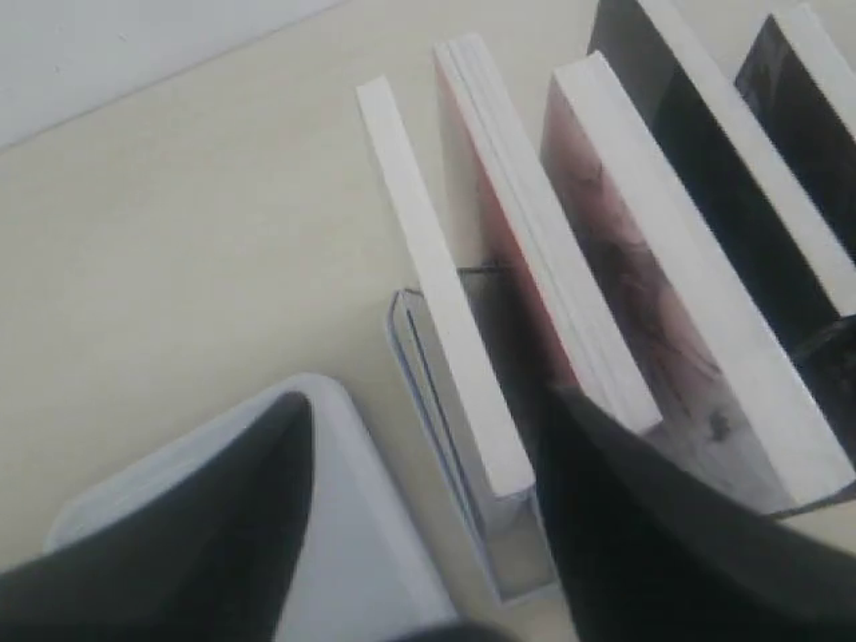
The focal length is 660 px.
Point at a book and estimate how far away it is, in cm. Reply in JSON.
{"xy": [744, 427], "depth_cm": 16.7}
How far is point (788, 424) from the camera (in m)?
0.16
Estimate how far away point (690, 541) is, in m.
0.07
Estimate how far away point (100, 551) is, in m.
0.07
